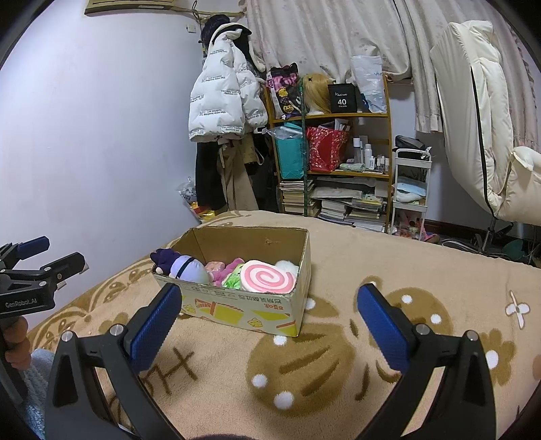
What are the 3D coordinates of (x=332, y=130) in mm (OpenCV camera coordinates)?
(328, -492, 987)

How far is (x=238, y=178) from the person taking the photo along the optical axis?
4.251ft

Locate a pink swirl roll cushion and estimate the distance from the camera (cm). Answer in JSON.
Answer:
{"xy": [268, 281], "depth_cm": 26.7}

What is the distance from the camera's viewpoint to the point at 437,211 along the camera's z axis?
41.13 inches

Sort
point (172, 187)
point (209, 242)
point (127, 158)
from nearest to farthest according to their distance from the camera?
point (209, 242) → point (127, 158) → point (172, 187)

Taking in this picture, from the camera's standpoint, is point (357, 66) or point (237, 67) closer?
point (357, 66)

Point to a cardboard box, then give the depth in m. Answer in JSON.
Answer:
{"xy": [236, 310], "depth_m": 0.283}

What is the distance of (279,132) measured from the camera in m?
1.097

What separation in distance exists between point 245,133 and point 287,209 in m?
0.547

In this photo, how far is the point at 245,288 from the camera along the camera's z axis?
10.23 inches

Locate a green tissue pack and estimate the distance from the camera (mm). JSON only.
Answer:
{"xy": [233, 281], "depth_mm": 332}

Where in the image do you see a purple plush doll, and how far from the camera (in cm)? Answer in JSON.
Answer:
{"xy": [184, 266], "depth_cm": 30.4}

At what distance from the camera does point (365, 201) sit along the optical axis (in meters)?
1.086

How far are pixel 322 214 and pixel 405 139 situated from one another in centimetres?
66.6

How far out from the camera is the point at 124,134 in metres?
0.969

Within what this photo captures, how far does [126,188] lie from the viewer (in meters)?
1.061

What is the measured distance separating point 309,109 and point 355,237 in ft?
2.885

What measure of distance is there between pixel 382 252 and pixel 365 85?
0.878 metres

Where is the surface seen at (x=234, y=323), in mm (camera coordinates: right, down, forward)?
(-57, 161, 310)

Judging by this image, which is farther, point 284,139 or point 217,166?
point 217,166

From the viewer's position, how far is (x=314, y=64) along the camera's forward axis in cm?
100.2

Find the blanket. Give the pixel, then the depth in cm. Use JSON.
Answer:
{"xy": [405, 270], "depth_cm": 36.2}
